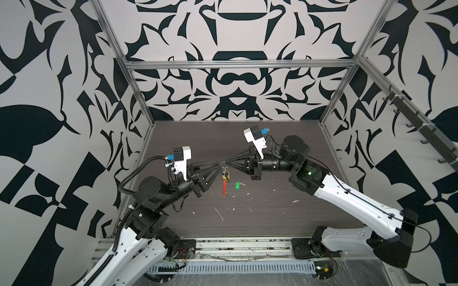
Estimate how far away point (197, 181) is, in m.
0.506
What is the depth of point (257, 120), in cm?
127.9
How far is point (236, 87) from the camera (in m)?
1.084
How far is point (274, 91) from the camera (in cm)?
110.5
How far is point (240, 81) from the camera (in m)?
1.051
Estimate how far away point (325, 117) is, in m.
1.224
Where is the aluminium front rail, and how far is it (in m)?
(226, 247), 0.761 m
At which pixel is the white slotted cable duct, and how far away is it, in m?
(153, 267), 0.716 m
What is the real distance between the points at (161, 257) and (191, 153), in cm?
39.3
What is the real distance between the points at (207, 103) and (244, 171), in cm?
72.4
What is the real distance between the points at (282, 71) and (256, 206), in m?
0.734
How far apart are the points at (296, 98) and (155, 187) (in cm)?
100.5
